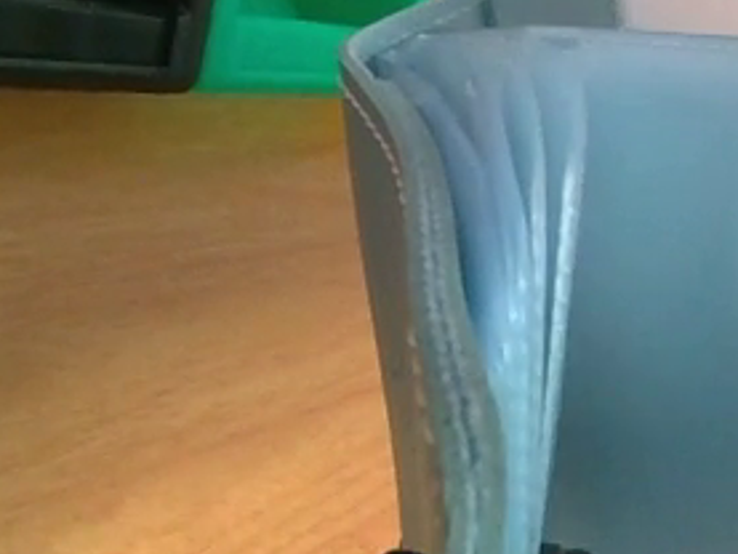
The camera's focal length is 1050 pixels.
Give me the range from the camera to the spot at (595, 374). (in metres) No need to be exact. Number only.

0.13

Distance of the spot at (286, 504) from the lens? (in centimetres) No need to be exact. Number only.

34

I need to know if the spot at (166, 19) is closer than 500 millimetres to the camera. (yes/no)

Yes

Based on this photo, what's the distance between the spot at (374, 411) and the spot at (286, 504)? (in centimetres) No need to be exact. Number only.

6

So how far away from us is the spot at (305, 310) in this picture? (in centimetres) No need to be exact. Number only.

39

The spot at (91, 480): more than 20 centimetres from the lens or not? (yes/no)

Yes

